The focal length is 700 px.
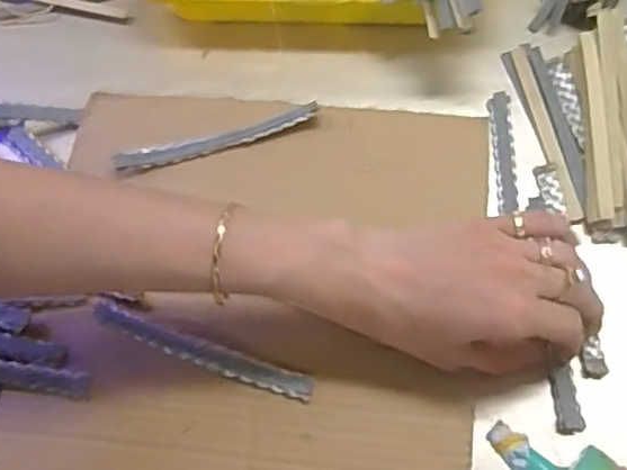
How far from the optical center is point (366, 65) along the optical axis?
0.485m

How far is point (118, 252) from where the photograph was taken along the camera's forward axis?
32.2cm

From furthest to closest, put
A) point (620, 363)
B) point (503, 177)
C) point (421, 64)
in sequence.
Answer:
point (421, 64)
point (503, 177)
point (620, 363)

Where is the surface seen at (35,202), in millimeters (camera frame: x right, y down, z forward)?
(-122, -14, 311)

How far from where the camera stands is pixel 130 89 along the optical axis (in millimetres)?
487

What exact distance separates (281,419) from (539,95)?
0.884ft

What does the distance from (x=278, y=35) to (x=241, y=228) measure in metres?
0.222

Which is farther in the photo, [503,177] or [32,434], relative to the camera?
[503,177]

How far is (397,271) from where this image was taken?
0.343 meters

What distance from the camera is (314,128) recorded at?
0.462 metres

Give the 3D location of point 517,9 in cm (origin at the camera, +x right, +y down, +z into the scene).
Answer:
(14.4, -16.0, 49.6)

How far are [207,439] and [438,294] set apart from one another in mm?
146

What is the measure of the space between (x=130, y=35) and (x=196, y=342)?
0.250m

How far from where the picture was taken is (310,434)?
1.219 ft

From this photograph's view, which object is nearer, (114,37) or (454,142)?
(454,142)

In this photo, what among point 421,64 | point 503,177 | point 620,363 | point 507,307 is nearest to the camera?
point 507,307

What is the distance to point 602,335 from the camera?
1.285 ft

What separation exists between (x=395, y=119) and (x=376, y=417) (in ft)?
0.643

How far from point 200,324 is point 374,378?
4.05 inches

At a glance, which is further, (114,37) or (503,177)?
(114,37)

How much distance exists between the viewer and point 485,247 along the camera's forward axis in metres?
0.348

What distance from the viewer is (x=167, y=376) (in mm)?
391

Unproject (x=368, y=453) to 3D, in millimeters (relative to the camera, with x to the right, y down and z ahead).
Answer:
(29, 114, 365)
